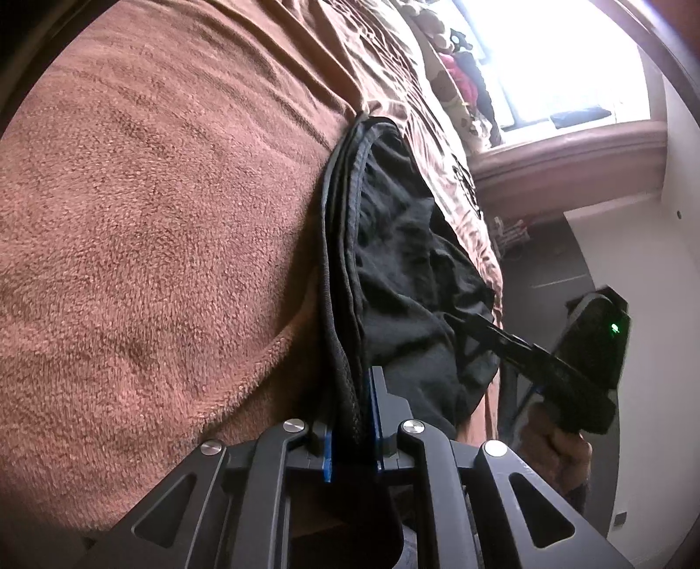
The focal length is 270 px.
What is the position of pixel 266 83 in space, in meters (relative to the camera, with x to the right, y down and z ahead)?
(-0.055, -0.140, 0.123)

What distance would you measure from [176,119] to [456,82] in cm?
183.8

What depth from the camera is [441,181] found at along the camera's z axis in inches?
19.78

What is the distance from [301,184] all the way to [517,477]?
157 millimetres

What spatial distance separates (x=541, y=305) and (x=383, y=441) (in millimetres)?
1910

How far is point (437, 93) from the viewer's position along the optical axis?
3.861 ft

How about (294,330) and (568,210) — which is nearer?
(294,330)

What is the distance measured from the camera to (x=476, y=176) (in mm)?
1499

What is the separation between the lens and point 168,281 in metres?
0.069

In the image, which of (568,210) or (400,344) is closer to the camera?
(400,344)

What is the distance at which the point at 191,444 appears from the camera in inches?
2.44

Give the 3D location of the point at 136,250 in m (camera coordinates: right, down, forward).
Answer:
(-0.064, -0.016, 0.060)

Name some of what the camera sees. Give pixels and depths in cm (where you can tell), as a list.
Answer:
- brown bed cover (153, 219): 6.6 cm
- pants (407, 263): 20.1 cm
- window sill (569, 153)

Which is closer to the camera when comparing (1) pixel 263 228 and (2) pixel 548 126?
(1) pixel 263 228

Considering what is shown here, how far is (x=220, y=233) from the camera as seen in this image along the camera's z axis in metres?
0.089

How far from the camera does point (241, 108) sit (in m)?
0.105

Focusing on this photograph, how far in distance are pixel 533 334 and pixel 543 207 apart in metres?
0.956

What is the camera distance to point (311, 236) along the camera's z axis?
0.133 m
